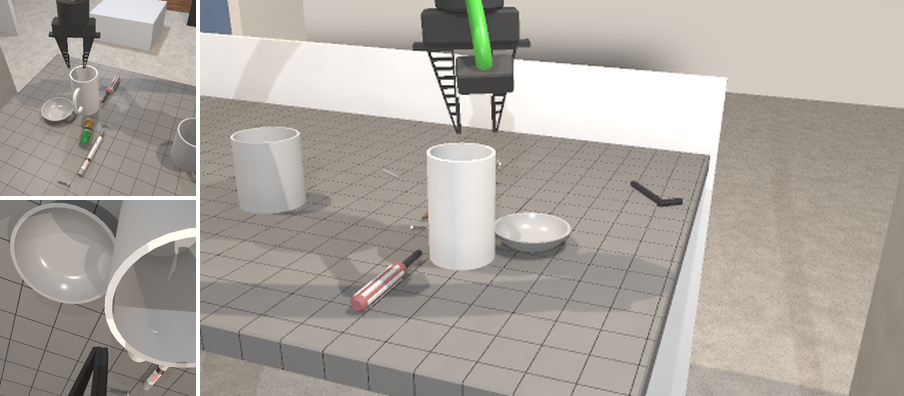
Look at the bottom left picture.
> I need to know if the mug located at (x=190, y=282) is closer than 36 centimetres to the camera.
Yes
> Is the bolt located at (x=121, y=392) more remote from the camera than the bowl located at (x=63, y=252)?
Yes
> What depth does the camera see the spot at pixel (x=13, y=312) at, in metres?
About 0.263 metres.
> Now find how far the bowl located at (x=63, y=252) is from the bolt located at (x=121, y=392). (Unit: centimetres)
Somewhere around 20.1 centimetres.
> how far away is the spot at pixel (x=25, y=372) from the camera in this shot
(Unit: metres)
Looks like 0.323 metres.
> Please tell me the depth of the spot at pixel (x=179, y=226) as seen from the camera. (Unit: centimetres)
It's 8.0 centimetres away.
